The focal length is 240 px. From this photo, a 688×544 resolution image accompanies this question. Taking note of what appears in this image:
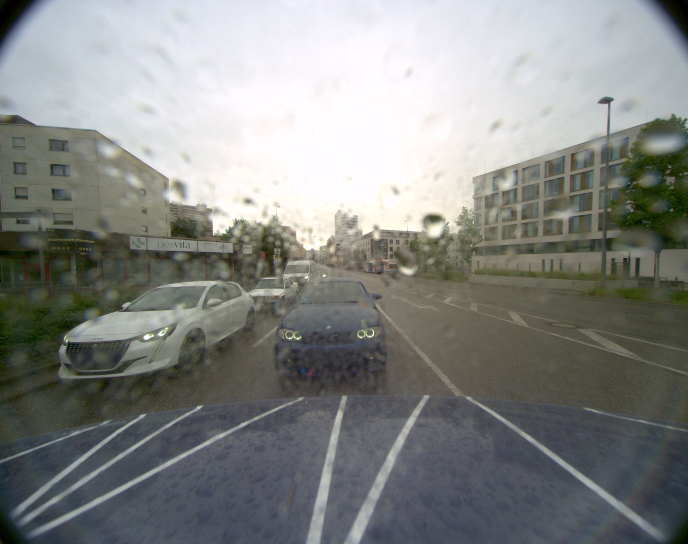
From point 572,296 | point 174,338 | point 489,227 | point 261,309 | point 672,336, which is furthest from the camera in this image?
point 489,227

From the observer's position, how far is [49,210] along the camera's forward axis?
1068 inches

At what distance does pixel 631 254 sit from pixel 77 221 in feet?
233

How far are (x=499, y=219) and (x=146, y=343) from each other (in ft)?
183

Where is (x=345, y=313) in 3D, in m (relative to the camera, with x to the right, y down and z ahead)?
(0.01, 0.68, 4.27)

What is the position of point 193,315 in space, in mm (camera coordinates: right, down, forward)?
(-2763, 737, 4382)

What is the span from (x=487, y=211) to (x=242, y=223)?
4843 cm

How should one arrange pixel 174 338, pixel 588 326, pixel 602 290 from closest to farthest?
pixel 174 338 < pixel 588 326 < pixel 602 290

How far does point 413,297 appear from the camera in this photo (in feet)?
44.9

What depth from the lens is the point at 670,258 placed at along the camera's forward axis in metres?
31.4

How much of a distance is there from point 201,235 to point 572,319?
6848 cm

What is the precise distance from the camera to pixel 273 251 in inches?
1602

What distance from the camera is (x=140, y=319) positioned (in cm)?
418

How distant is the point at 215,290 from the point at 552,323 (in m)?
9.07

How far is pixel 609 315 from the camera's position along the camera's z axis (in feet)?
26.1

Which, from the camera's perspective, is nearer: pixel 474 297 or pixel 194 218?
pixel 474 297

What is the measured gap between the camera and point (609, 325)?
6.69 metres

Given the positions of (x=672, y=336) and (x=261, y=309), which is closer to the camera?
(x=672, y=336)

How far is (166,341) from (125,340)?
0.48 meters

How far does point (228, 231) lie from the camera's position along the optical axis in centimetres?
4270

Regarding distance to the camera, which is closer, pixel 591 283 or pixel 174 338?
pixel 174 338

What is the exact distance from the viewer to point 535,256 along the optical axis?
4246 centimetres

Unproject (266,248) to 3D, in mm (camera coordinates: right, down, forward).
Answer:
(-14154, -4714, 43193)
